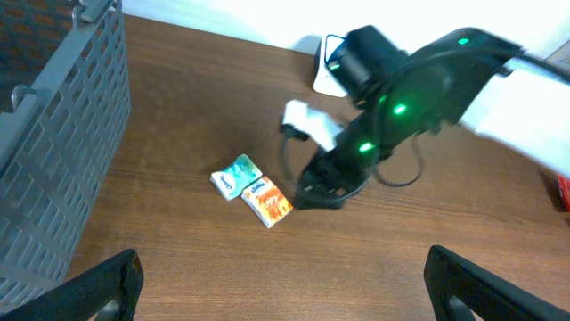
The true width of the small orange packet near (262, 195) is seven centimetres.
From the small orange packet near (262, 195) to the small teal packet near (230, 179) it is six centimetres.
